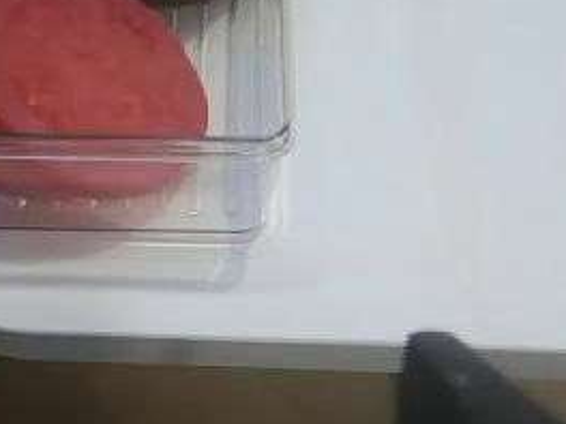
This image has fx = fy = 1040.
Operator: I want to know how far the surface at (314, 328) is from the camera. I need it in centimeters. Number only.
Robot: 30.9
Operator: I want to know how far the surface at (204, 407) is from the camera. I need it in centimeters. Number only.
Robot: 120.8
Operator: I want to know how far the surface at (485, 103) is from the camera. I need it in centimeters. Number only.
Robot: 36.3
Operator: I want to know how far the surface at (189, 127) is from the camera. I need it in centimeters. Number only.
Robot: 33.1
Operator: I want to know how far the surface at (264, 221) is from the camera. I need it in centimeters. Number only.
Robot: 32.7
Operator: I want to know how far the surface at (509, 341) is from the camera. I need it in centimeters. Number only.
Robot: 31.0
